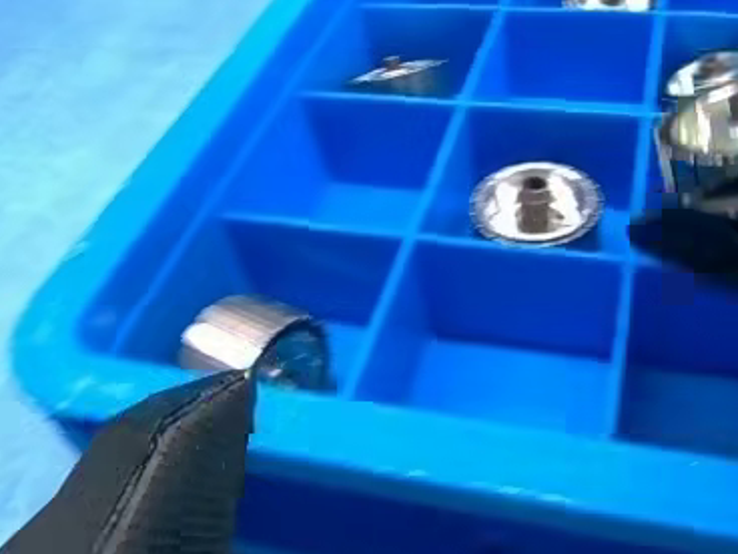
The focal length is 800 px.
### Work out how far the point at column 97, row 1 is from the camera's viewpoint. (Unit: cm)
39.0 cm

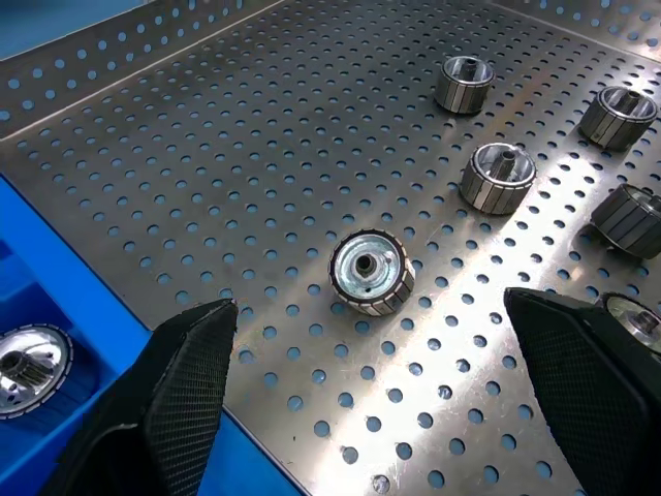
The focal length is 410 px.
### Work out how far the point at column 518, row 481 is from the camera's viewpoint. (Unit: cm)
16.1 cm

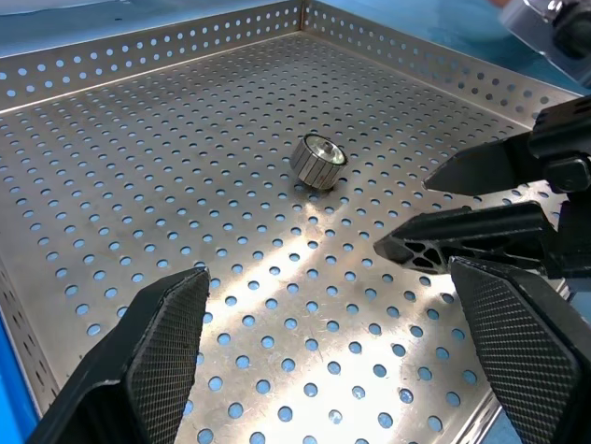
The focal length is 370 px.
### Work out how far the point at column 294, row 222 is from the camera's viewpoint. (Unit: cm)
24.5 cm

